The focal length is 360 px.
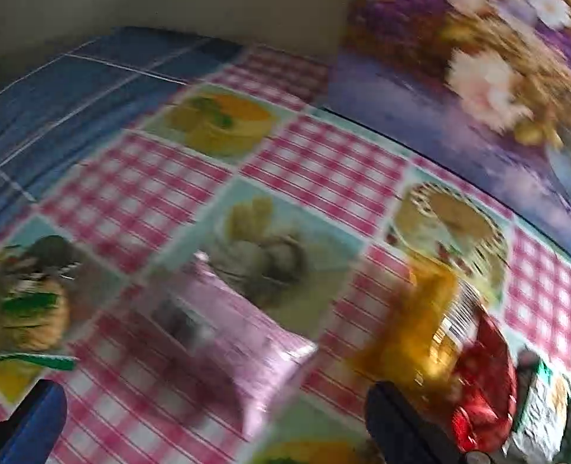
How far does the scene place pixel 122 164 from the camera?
301 millimetres

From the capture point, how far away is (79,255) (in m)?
0.235

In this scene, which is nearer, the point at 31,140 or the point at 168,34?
the point at 31,140

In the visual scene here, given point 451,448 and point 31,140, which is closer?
point 451,448

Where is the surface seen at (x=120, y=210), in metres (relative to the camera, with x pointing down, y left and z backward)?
(-0.020, 0.129, -0.266)

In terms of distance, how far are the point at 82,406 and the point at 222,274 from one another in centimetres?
12.5

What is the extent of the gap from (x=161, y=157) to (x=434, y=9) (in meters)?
0.300

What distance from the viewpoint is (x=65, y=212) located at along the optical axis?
0.259 m

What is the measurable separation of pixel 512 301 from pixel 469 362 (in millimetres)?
113

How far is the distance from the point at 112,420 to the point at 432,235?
0.892 ft

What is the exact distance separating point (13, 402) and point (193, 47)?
500 mm

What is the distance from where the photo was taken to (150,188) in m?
0.283

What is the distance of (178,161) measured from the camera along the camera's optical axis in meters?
0.308

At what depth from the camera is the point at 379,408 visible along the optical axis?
3.90 inches

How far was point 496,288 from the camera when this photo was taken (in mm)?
264

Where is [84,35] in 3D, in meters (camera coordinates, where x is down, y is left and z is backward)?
(-0.445, 0.401, -0.614)

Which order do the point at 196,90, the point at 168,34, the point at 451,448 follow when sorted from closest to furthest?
the point at 451,448 < the point at 196,90 < the point at 168,34

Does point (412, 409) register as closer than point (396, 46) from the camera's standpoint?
Yes

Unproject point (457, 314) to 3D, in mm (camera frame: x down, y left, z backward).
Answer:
(43, -100, -188)

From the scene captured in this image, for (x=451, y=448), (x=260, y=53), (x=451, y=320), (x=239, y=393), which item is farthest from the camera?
(x=260, y=53)

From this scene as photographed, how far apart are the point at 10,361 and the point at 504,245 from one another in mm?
411

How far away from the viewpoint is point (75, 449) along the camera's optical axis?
152 mm

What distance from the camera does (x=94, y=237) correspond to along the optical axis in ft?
0.807
